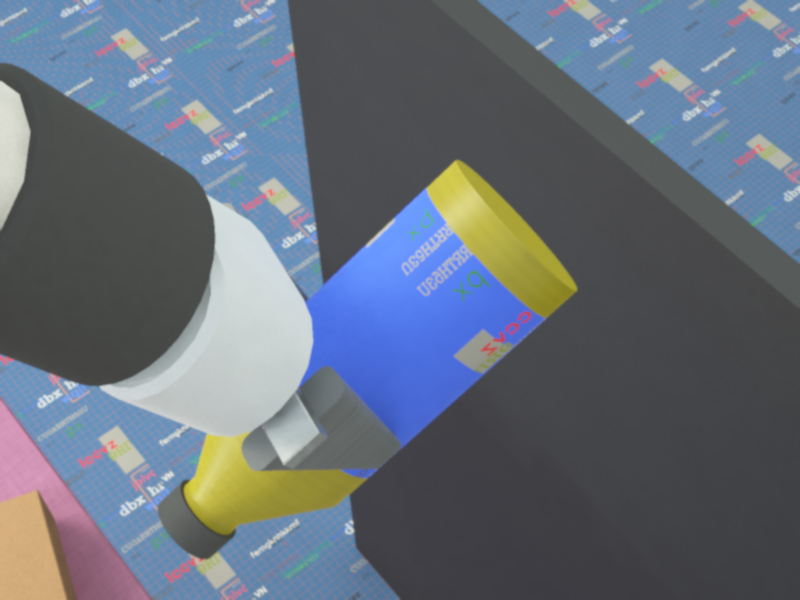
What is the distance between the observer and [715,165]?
6.689ft

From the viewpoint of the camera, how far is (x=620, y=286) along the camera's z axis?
2.508 ft

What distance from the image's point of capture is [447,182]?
1.575 ft

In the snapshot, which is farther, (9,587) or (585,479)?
(585,479)

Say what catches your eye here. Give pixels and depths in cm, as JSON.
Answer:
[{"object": "bottle", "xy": [391, 345], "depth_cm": 47.4}]

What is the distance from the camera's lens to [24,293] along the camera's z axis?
0.347 m

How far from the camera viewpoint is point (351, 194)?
3.360ft

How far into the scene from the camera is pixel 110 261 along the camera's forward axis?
1.180 ft

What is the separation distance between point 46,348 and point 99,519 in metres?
1.423

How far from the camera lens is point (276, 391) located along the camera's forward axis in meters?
0.421

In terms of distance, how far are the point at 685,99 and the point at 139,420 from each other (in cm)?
98.7

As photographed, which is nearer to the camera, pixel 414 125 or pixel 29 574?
pixel 29 574

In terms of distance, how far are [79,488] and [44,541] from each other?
990 mm

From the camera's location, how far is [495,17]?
0.747m

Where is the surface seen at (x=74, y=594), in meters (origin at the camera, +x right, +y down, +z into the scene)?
(-0.201, 0.182, 0.822)

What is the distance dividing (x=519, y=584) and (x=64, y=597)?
1.826 ft

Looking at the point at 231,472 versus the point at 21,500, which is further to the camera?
the point at 21,500

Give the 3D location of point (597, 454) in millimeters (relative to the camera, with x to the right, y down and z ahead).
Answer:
(137, 107, 924)
